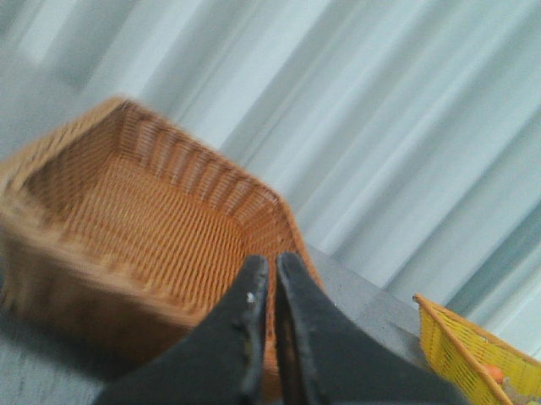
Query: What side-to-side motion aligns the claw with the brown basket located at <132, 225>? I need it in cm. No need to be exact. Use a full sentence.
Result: To line the gripper up with the brown basket located at <132, 225>, it needs to move 12 cm to the left.
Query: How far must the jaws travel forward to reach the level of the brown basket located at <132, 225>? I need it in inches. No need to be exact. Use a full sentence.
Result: The remaining forward travel before the fingers are even with the brown basket located at <132, 225> is 9 in.
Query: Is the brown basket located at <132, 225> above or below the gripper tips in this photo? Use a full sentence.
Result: The brown basket located at <132, 225> appears above the gripper tips in the photo.
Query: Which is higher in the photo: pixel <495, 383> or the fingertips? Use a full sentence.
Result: In the photo, the fingertips appear higher than pixel <495, 383>.
